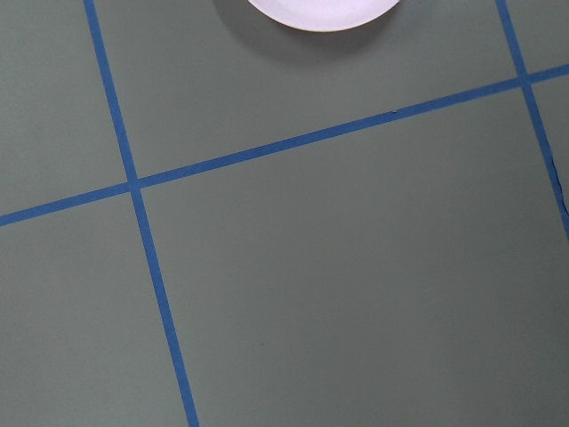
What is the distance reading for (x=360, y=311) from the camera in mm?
407

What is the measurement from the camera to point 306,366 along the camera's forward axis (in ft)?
1.33

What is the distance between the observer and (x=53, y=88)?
420mm

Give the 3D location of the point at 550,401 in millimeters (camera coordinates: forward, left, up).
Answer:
(400, -260, -182)

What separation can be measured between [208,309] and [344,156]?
20.4 centimetres

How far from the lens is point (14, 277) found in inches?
16.26

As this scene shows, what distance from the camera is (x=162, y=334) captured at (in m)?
0.41

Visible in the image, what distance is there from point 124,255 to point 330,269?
0.673ft

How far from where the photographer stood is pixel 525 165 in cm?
41.0

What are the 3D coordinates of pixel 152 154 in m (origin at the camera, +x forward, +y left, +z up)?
(0.416, 0.133, 0.061)

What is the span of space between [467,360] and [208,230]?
285 millimetres

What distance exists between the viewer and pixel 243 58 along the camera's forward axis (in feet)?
1.37

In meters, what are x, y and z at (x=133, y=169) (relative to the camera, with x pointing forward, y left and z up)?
(0.415, 0.152, 0.046)

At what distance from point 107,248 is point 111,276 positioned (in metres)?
0.03

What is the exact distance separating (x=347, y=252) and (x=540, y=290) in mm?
194

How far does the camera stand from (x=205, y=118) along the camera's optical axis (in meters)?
0.42

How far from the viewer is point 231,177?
0.41 metres

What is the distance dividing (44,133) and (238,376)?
313 mm
